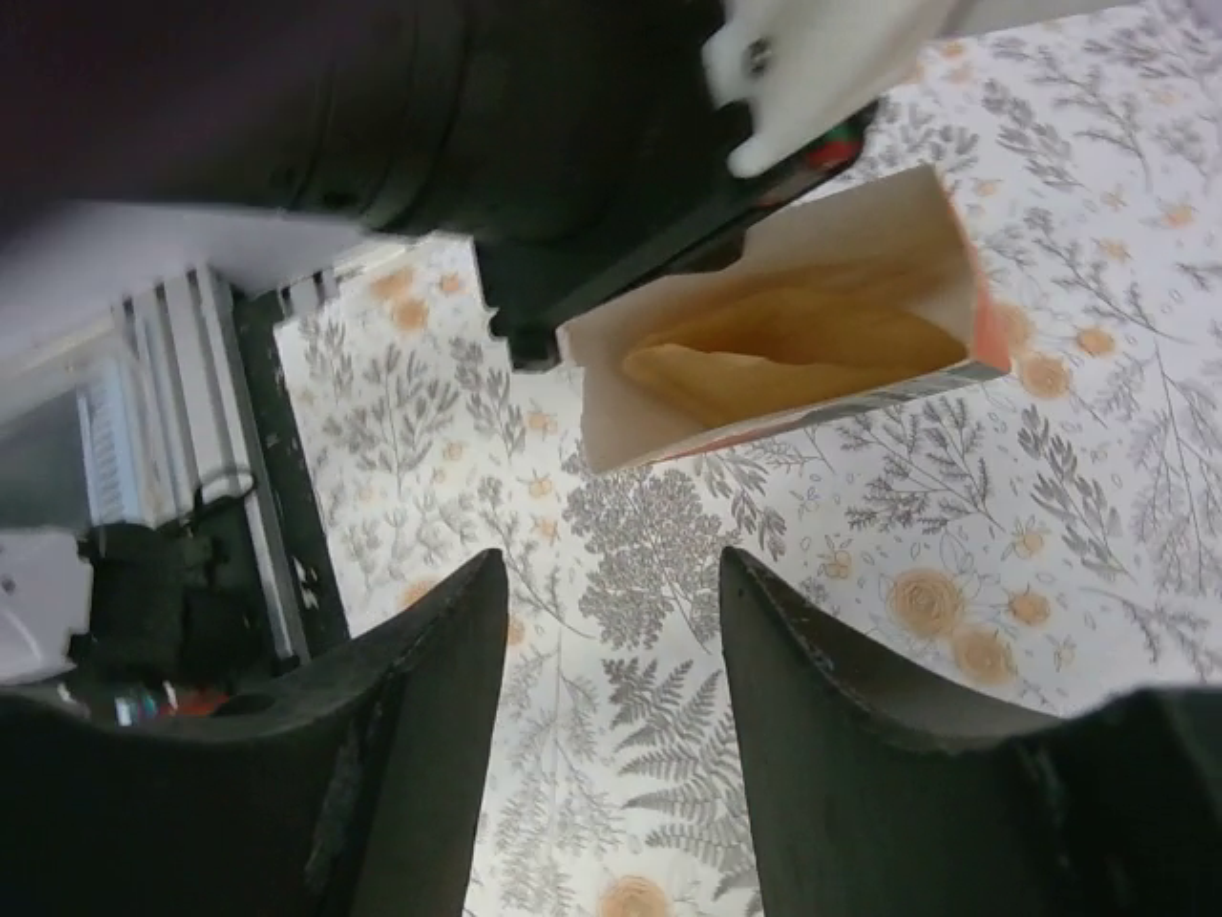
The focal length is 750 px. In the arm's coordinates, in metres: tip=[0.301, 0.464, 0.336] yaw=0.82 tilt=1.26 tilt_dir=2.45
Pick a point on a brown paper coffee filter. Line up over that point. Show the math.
Brown paper coffee filter: at (774, 352)
Where the gripper would land: (716, 700)
Offset right in the image ≈ 0.041 m
Offset up in the image ≈ 0.101 m
Image right, in the arm's axes = (cos(yaw), sin(yaw)) = (cos(0.82), sin(0.82)) = (0.682, 0.731)
Image up, in the arm's axes = (-sin(yaw), cos(yaw)) = (-0.731, 0.682)
Move = offset right × image right + offset up × image up = 0.041 × (0.682, 0.731) + 0.101 × (-0.731, 0.682) = (-0.046, 0.099) m
Target = tip + move = (0.301, 0.464) + (-0.046, 0.099) = (0.255, 0.563) m
Distance to move = √((-0.046)² + 0.099²) = 0.109 m
Lined up before moving (within 0.02 m)? 0.109 ≥ 0.02, so no
